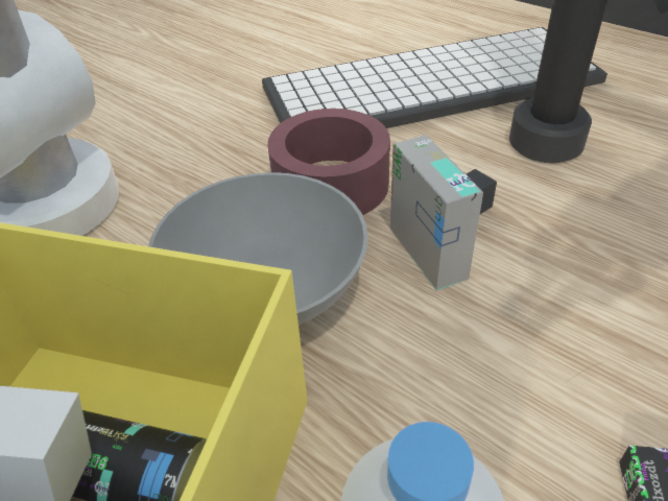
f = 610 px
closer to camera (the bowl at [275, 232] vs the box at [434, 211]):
box
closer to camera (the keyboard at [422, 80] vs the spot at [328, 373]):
spot at [328, 373]
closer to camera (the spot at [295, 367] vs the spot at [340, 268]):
spot at [295, 367]
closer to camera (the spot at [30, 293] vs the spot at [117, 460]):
spot at [117, 460]
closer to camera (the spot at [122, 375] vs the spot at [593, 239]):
spot at [122, 375]
